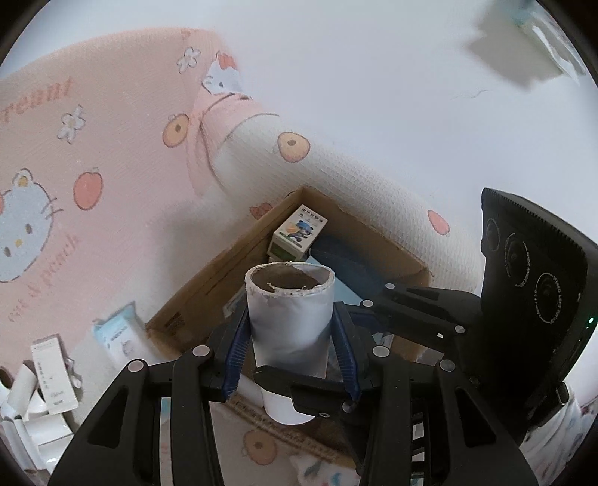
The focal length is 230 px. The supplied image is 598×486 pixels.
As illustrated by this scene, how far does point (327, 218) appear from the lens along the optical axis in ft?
1.201

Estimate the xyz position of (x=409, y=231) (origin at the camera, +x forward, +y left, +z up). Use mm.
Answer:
(340, -183, 28)

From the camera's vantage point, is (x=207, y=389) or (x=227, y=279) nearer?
(x=207, y=389)

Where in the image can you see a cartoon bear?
(299, 234)

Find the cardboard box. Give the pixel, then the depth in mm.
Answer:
(202,295), 211 mm

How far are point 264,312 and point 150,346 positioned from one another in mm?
280

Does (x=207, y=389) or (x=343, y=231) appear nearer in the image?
(x=207, y=389)

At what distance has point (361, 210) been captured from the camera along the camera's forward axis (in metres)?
0.359

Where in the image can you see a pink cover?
(93, 131)

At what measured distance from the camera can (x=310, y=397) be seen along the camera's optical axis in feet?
0.276

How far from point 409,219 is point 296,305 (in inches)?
12.15

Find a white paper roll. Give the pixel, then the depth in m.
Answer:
(288, 299), 0.103 m

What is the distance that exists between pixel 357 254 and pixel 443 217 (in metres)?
0.175

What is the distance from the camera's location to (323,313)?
4.32 inches

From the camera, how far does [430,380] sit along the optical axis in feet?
0.214

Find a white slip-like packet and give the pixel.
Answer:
[52,374]

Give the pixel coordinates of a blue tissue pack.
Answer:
(120, 337)

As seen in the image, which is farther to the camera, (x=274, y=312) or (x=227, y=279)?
(x=227, y=279)

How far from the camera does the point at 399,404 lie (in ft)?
0.177

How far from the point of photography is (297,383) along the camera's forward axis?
8.6 cm

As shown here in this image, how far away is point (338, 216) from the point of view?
0.356 metres

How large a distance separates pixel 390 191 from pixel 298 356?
32.2 centimetres

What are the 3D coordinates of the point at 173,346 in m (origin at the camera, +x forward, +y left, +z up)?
(0.168, 0.109, -0.087)
